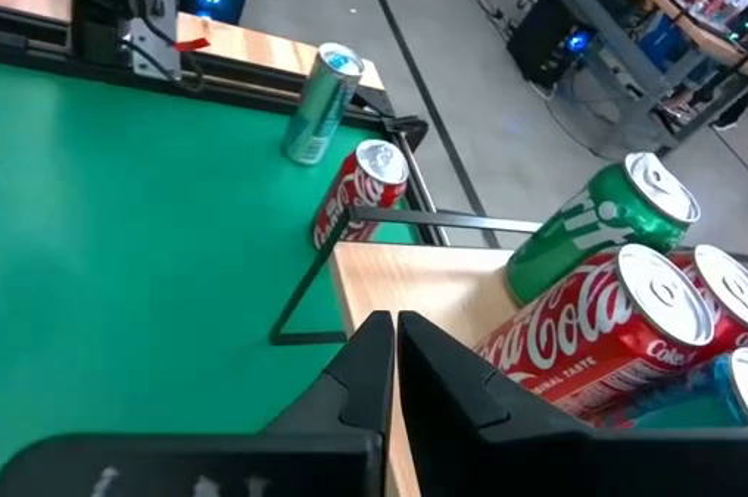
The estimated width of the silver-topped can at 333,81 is 1.9 inches.
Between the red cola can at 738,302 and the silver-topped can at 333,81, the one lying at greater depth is the silver-topped can.
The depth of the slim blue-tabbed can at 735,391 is 7.1 inches.
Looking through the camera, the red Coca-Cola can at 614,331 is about 8.3 inches away.
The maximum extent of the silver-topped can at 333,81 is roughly 5.4 inches.
